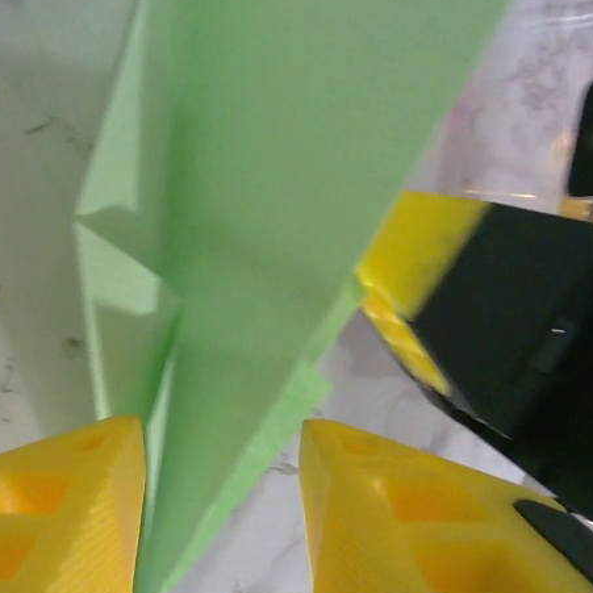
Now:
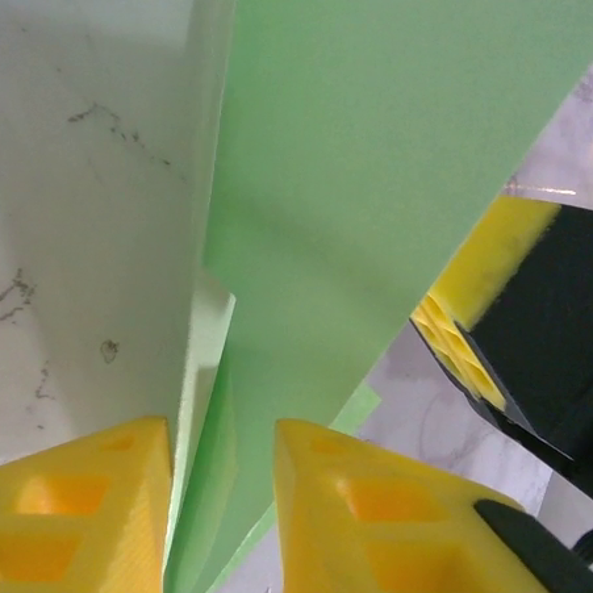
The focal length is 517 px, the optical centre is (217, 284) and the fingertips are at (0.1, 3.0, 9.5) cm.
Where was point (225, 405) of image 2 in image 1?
[184, 401]
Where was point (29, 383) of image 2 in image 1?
out of view
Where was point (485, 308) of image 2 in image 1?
[425, 299]
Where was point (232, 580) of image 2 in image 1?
[198, 571]
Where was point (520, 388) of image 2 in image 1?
[460, 374]
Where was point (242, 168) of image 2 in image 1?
[187, 174]
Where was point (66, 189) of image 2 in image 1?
[26, 196]
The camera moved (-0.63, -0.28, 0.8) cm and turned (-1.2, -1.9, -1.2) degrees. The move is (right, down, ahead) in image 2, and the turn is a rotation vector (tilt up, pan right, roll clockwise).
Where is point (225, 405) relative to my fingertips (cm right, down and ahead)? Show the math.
In image 1: (184, 401)
Lens distortion: small
With the camera's turn undone = (184, 401) rotated by (1.2, 1.9, 1.2) degrees = (199, 389)
Parallax in x = 199 − 225 = -26 px
Pixels from centre = 199 − 217 = -18 px
Depth = (focal length × move right − pixels from centre × move ahead) ÷ parallax = (517 × (-0.63) − (-18) × 0.8) ÷ (-26) = (-325.71 − (-14.4)) ÷ (-26) = -311.31 ÷ (-26) = 12.0 cm
Right of the camera = (x − centre x) × depth ÷ focal length = (225 − 217) × 12.0 ÷ 517 = 0.2 cm
Down from the camera = (y − centre y) × depth ÷ focal length = (405 − 284) × 12.0 ÷ 517 = 2.8 cm
From the fingertips = (right, down, depth) − fingertips = (0.2, 2.8, 12.0) − (0.1, 3.0, 9.5) = (0.1, -0.2, 2.5) cm
Between the fingers? no
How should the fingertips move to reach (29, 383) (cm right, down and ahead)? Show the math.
In image 1: out of view, so can't triangulate
Depth ≈ 9.9 cm
Right of the camera = (x − centre x) × depth ÷ focal length = (29 − 217) × 9.9 ÷ 517 = -3.6 cm
Down from the camera = (y − centre y) × depth ÷ focal length = (383 − 284) × 9.9 ÷ 517 = 1.9 cm
From the fingertips = (right, down, depth) − fingertips = (-3.6, 1.9, 9.9) − (0.1, 3.0, 9.5) = (-3.7, -1.1, 0.4) cm
Between the fingers? maybe
